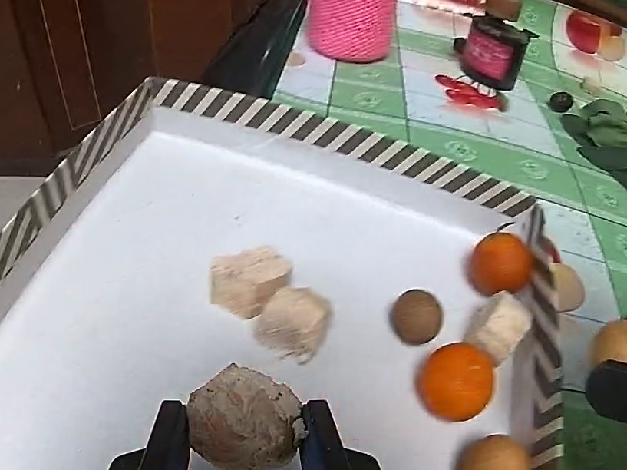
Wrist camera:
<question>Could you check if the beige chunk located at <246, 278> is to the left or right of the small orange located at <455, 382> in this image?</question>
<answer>left</answer>
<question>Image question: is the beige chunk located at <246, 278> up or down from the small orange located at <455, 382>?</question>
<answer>up</answer>
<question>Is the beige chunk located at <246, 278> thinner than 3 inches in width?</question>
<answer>yep</answer>
